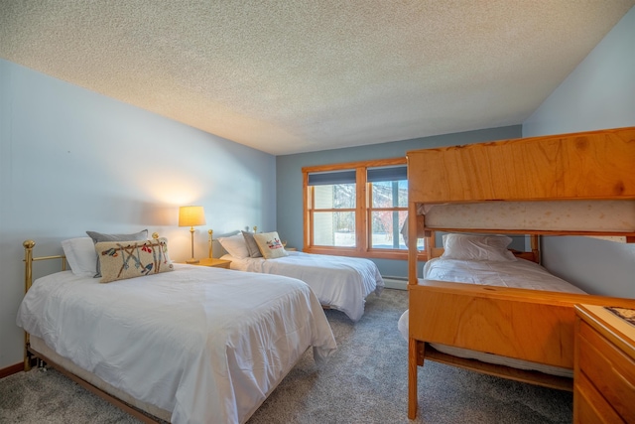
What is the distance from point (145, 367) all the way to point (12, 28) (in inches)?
94.3

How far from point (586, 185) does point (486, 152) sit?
1.42 feet

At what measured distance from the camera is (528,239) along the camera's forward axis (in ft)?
11.0

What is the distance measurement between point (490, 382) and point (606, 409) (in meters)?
1.11

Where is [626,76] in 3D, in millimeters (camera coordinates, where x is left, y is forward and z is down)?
(-2043, 1581, -892)

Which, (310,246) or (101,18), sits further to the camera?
(310,246)

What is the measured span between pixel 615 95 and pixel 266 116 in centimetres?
312

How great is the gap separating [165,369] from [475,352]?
1678 millimetres

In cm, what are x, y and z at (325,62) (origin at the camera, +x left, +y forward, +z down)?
(-7, 199, -124)

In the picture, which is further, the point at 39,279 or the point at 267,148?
the point at 267,148

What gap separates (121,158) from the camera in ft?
8.67

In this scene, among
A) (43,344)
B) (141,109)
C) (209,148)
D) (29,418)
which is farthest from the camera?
(209,148)

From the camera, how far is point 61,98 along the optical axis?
2232 millimetres

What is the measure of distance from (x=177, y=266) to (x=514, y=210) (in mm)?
2894

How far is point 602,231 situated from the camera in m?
1.18

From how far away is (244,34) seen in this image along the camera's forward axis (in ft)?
5.50

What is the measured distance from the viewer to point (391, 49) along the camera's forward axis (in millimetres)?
1846

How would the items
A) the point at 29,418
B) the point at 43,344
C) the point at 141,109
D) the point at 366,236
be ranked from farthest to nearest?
1. the point at 366,236
2. the point at 141,109
3. the point at 43,344
4. the point at 29,418

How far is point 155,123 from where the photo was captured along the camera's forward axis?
298 cm

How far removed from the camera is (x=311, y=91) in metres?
2.47

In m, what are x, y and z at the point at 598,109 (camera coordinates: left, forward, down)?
(-2.19, 1.86, -0.80)

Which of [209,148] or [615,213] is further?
[209,148]

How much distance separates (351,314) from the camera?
2.69 metres
